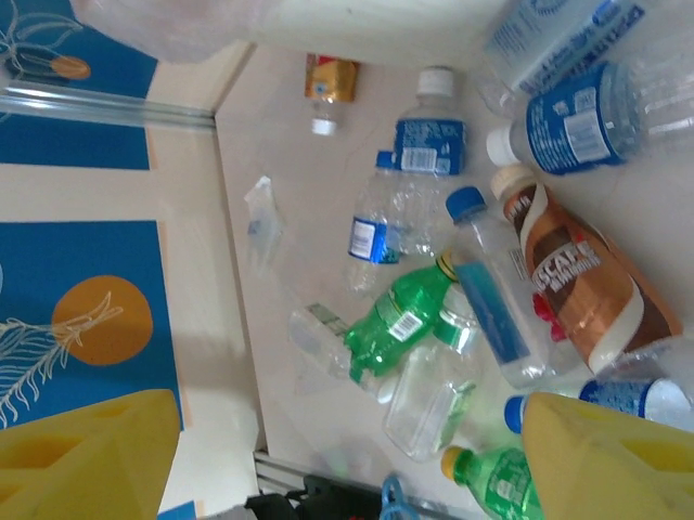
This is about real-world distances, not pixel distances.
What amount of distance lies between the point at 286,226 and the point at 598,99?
0.50 meters

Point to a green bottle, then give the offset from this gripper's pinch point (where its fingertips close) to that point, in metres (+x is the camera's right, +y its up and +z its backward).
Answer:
(396, 320), offset (0.047, -0.023, -0.306)

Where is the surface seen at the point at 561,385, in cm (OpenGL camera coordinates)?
(15.2, -8.8, -29.8)

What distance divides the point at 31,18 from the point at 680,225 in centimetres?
84.8

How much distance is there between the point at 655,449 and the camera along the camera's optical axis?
2.79 inches

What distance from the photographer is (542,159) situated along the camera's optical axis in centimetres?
27.8

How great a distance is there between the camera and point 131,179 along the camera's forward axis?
85.3 centimetres

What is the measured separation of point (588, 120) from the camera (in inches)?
9.71

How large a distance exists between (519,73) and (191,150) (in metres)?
0.81

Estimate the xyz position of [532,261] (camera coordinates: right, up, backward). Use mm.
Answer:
(129, -1, -291)

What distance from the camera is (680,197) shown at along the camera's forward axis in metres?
0.26

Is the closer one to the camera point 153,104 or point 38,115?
point 38,115

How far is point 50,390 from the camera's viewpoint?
0.69 m

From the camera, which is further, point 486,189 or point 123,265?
point 123,265

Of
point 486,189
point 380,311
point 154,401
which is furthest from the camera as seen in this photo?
point 380,311

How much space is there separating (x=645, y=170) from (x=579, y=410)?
263 mm

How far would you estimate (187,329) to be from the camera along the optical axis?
0.84 meters

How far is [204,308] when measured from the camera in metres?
0.87
